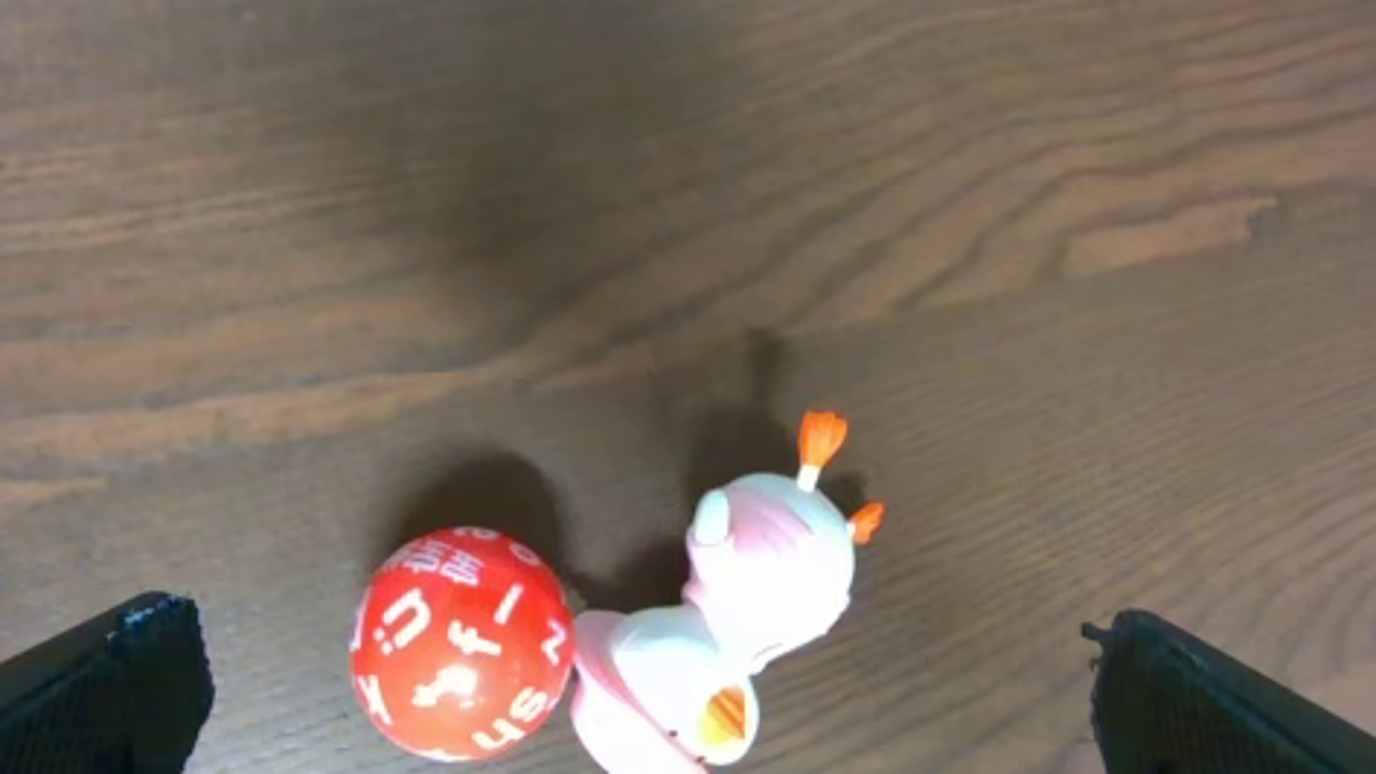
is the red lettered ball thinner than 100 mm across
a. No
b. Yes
b
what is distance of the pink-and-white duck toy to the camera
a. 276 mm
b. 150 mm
a
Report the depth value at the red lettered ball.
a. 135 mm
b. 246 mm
b
